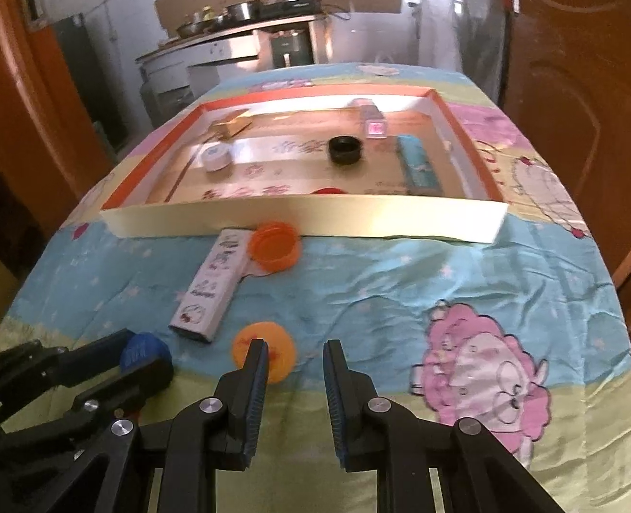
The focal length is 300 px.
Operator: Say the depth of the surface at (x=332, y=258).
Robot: 17.8cm.
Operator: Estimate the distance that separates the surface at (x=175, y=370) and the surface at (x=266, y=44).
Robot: 184.1cm.
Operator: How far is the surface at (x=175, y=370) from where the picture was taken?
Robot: 13.7cm.
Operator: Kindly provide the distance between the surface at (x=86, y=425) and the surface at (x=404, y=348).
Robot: 14.5cm.
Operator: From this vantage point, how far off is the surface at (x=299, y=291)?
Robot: 16.4cm.
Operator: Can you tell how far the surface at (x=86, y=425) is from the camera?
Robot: 7.4cm.
